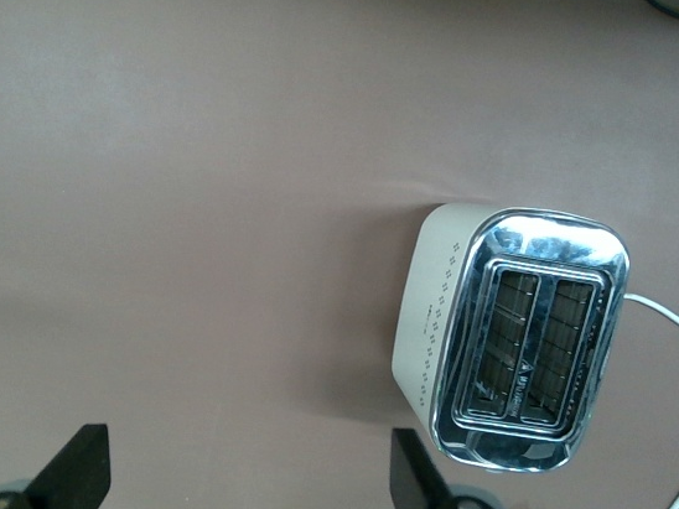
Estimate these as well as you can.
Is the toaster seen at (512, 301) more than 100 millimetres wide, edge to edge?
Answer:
yes
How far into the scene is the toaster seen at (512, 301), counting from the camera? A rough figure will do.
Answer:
18 inches
